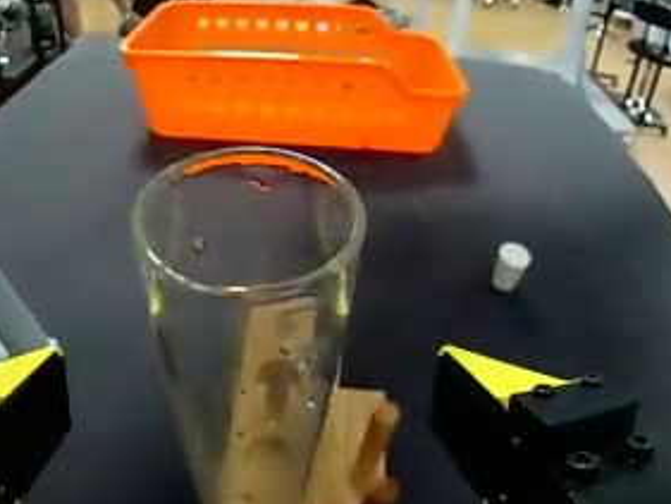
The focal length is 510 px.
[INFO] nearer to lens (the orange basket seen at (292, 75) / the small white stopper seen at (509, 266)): small white stopper
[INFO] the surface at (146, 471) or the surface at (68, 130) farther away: surface at (68, 130)
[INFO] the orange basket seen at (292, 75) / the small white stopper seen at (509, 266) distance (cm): 21.5
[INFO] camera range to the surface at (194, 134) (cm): 42.5
